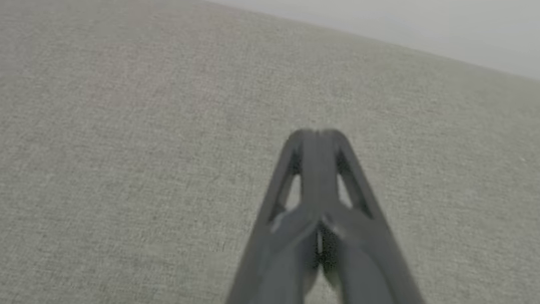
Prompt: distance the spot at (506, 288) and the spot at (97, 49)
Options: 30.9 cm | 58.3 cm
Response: 30.9 cm

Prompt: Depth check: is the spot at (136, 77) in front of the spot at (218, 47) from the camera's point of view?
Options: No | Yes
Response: Yes

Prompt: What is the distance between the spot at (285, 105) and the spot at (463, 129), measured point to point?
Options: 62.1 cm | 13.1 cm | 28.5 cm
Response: 13.1 cm

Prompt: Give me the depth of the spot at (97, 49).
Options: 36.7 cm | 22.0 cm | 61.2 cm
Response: 36.7 cm

